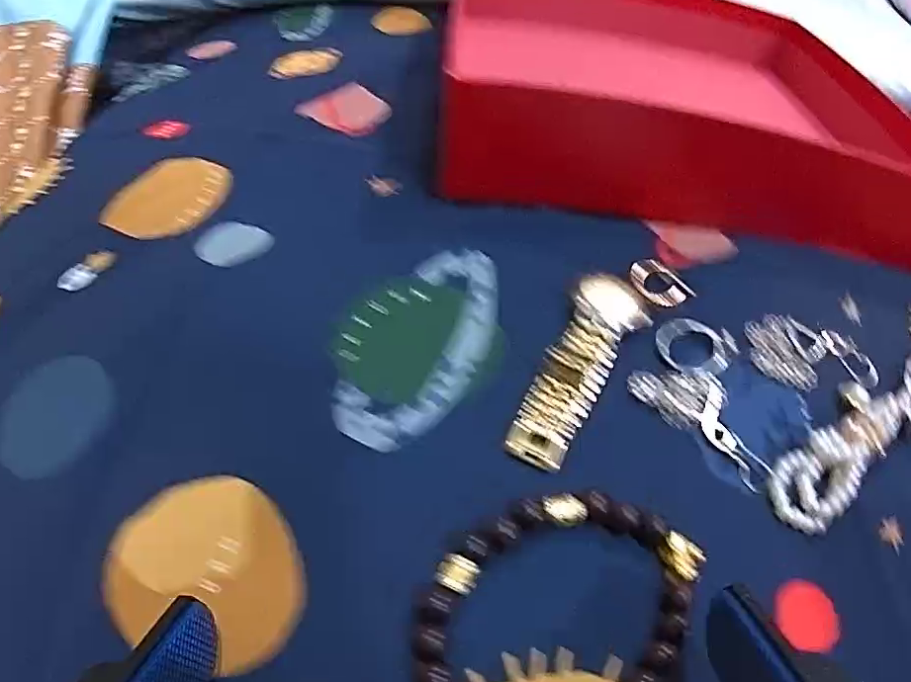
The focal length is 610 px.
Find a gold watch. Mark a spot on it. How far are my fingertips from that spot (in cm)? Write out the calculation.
Where the fingertips would meet: at (455, 576), depth ≈ 13.1 cm
Gold watch: at (569, 380), depth ≈ 16.5 cm
Forward = object depth − fingertip depth = 16.5 − 13.1 = 3.4 cm
Right of the fingertips ≈ 3.1 cm
Down from the fingertips ≈ -4.5 cm
Total distance = √(forward² + right² + down²) = √(3.4² + 3.1² + (-4.5)²) = 6.4 cm
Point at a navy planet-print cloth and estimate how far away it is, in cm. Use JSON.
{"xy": [258, 389], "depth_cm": 15.7}
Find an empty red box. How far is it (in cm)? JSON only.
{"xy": [693, 122], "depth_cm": 17.4}
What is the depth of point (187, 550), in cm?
12.9
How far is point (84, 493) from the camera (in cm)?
13.4
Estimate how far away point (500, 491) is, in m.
0.145
